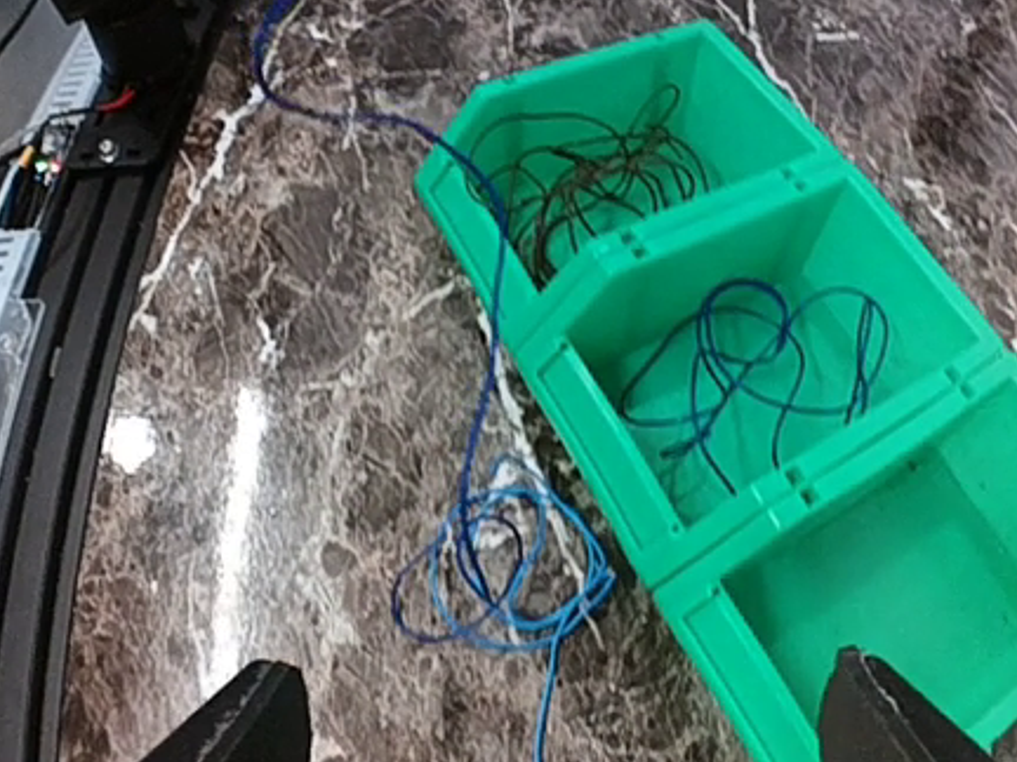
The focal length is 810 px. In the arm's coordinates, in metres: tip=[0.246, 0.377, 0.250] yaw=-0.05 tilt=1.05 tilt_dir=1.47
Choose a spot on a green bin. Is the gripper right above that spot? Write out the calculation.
Green bin: pixel (914, 579)
Where the gripper would land: (523, 760)
Gap right in the image ~ 0.179 m
Gap up in the image ~ 0.071 m
Image right, in the arm's axes = (cos(yaw), sin(yaw)) = (cos(-0.05), sin(-0.05)) = (0.999, -0.050)
Image up, in the arm's axes = (-sin(yaw), cos(yaw)) = (0.050, 0.999)
Move = gap right * image right + gap up * image up = 0.179 * (0.999, -0.050) + 0.071 * (0.050, 0.999) = (0.182, 0.062) m
Goal = tip + move = (0.246, 0.377) + (0.182, 0.062) = (0.428, 0.439) m
Distance to move = sqrt(0.182**2 + 0.062**2) = 0.192 m
Lined up (within 0.02 m)? 0.192 >= 0.02, so no
